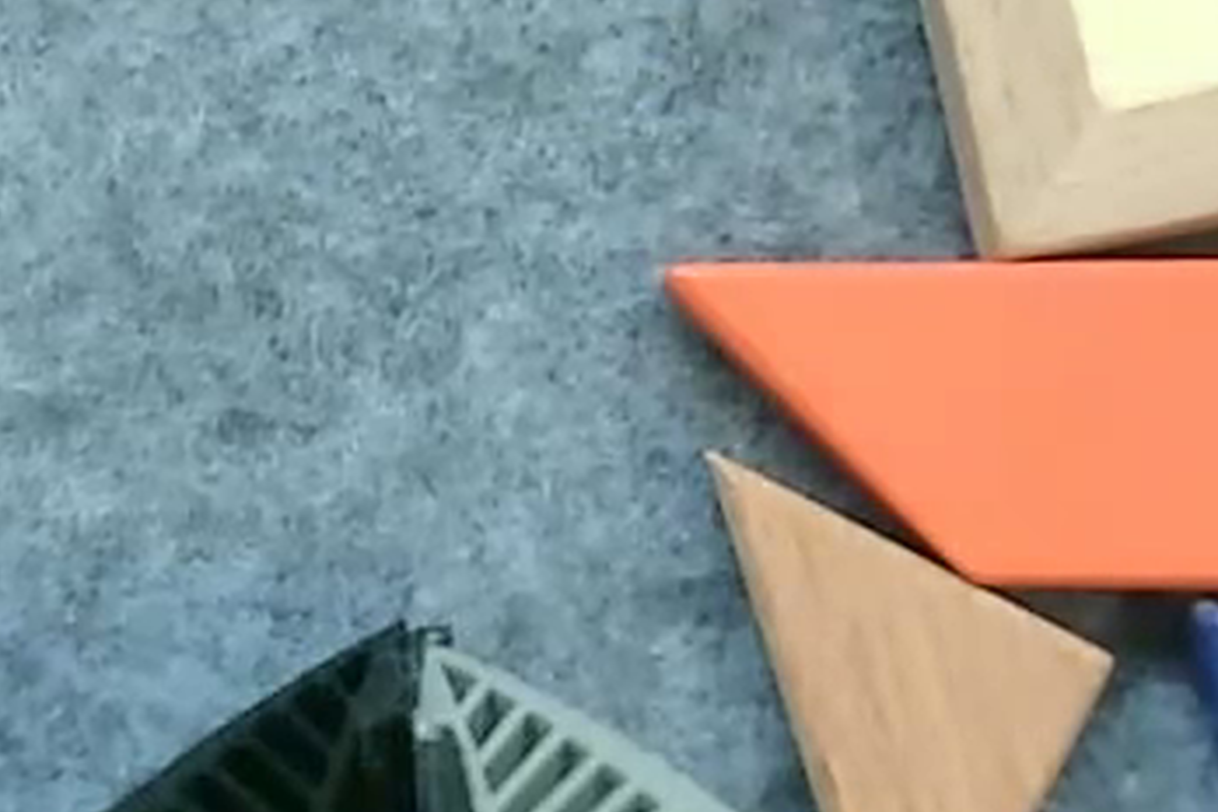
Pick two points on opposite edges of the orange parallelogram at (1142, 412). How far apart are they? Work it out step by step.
Real size ≈ 2.5 cm
Opposite edges: (1140, 585), (1144, 260)
Size in the image = sqrt((1144 - 1140)^2 + (585 - 260)^2) = 325 px
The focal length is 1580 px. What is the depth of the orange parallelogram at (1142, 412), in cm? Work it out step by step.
Depth = focal length * real size / size in the image = 1580 * 2.5 / 325 = 12.2 cm
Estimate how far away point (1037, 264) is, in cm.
12.2
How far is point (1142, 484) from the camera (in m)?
0.12
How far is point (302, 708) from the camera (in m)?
0.12
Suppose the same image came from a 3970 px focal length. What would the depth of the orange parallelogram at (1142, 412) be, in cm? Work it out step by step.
Depth = focal length * real size / size in the image = 3970 * 2.5 / 325 = 30.5 cm
